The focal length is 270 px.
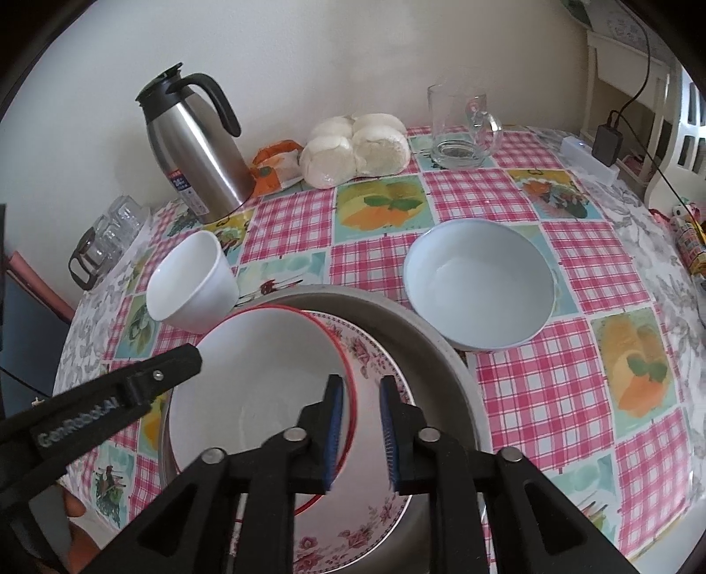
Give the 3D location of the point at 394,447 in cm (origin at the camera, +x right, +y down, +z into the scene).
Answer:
(1.2, 4.2, 7.7)

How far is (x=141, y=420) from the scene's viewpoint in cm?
23.3

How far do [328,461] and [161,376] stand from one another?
0.089 metres

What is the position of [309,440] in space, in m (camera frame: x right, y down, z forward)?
(-0.015, 0.040, 0.076)

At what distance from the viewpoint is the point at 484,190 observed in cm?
29.2

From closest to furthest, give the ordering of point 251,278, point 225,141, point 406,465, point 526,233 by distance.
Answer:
point 406,465, point 526,233, point 251,278, point 225,141

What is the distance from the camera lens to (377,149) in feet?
0.990

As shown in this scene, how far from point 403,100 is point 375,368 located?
1.676ft

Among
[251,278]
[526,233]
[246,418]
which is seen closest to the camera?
[246,418]

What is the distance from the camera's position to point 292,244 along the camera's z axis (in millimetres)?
311

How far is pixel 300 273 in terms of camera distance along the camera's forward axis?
28.6 centimetres

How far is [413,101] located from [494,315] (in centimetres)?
46.4

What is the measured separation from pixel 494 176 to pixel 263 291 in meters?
0.336

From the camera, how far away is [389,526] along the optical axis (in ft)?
0.344

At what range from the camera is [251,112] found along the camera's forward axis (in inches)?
15.91

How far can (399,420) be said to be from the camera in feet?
0.289

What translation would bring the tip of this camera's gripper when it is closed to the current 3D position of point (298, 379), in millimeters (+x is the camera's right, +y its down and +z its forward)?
(-38, 6, 33)

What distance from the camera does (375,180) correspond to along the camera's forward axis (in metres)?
0.342

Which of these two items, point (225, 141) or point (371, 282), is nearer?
point (371, 282)

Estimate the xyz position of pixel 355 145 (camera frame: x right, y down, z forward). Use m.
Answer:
(-0.003, -0.211, 0.301)

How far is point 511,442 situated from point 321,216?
1.025ft

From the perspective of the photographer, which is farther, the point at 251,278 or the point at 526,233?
the point at 251,278

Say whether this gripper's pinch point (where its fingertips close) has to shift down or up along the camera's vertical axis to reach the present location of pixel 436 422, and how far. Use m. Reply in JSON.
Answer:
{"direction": "down", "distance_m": 0.030}

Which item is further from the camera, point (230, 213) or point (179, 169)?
point (230, 213)

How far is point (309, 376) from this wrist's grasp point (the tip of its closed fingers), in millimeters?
43

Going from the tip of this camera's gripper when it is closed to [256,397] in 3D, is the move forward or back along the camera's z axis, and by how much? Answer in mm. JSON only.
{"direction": "forward", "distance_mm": 38}

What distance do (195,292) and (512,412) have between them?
28.7 cm
